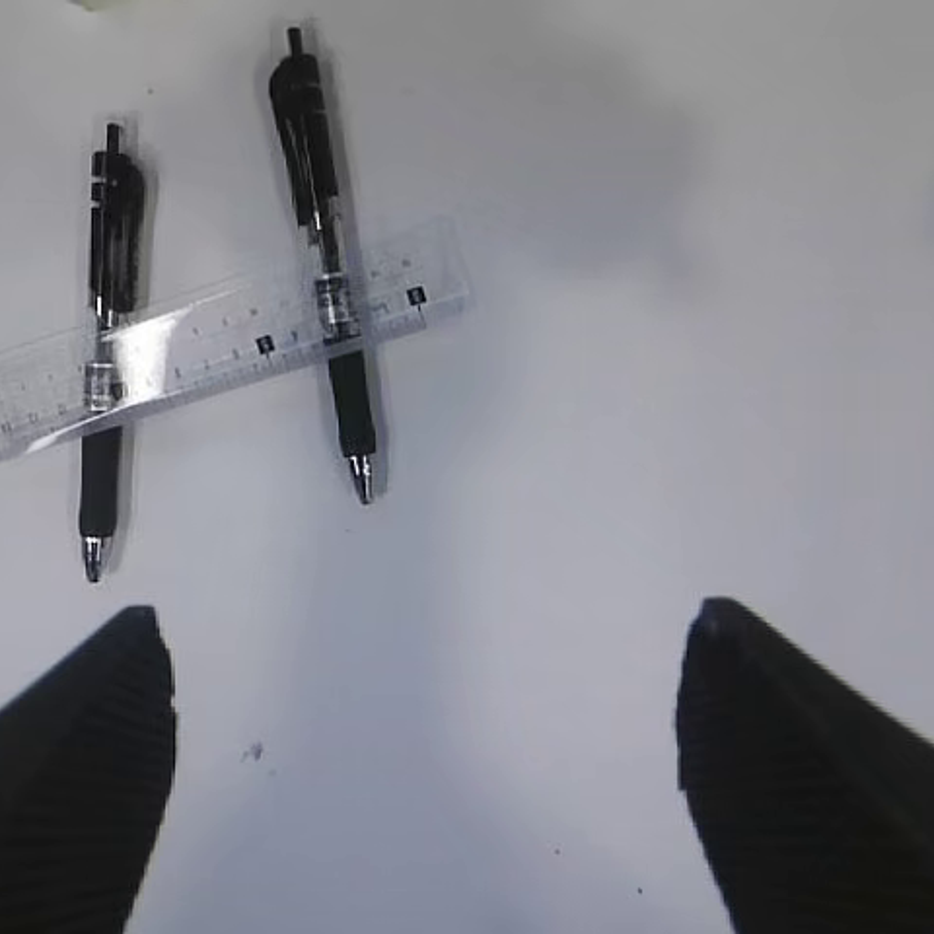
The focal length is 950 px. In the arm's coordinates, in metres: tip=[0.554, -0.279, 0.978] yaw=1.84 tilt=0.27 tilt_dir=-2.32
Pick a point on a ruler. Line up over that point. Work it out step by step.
Ruler: pixel (232, 335)
Where the gripper would land: (491, 396)
Error right in the picture ~ -0.081 m
Error up in the picture ~ 0.018 m
Picture right, in the arm's axes = (cos(yaw), sin(yaw)) = (cos(1.84), sin(1.84)) = (-0.266, 0.964)
Picture up, in the arm's axes = (-sin(yaw), cos(yaw)) = (-0.964, -0.266)
Move = error right * picture right + error up * picture up = -0.081 * (-0.266, 0.964) + 0.018 * (-0.964, -0.266) = (0.004, -0.083) m
New position = tip + move = (0.554, -0.279) + (0.004, -0.083) = (0.558, -0.362) m
Distance to move = sqrt(0.004**2 + (-0.083)**2) = 0.083 m
Lined up before moving (within 0.02 m)? 0.083 >= 0.02, so no
